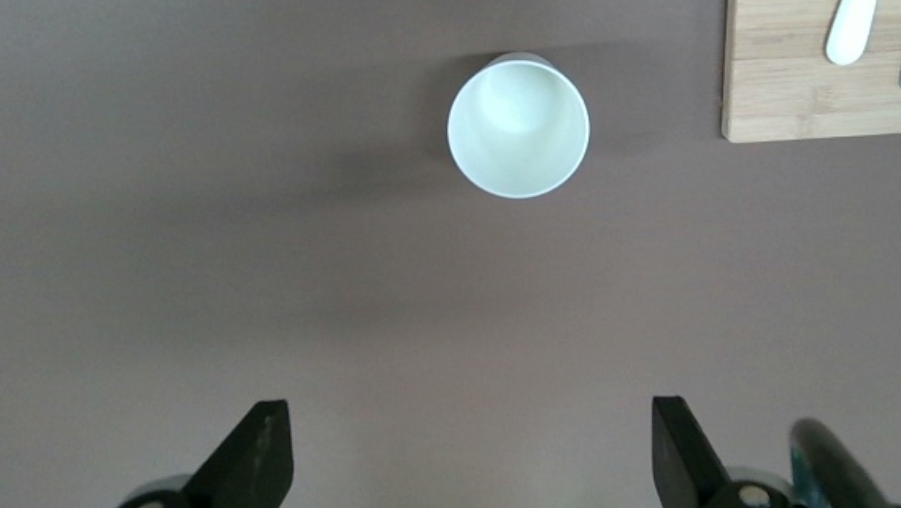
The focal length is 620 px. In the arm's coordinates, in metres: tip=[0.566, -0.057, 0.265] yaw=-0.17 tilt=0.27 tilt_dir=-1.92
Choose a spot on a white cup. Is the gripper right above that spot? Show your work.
White cup: pixel (519, 116)
Going straight down, the gripper lands at: (507, 135)
Error right in the picture ≈ 0.007 m
Error up in the picture ≈ 0.007 m
Picture right, in the arm's axes = (cos(yaw), sin(yaw)) = (cos(-0.17), sin(-0.17)) = (0.986, -0.169)
Picture up, in the arm's axes = (-sin(yaw), cos(yaw)) = (0.169, 0.986)
Move = error right × picture right + error up × picture up = 0.007 × (0.986, -0.169) + 0.007 × (0.169, 0.986) = (0.008, 0.006) m
New position = tip + move = (0.566, -0.057) + (0.008, 0.006) = (0.574, -0.051) m
Length of the move = √(0.008² + 0.006²) = 0.010 m
Lined up (within 0.02 m)? 0.010 < 0.02, so yes
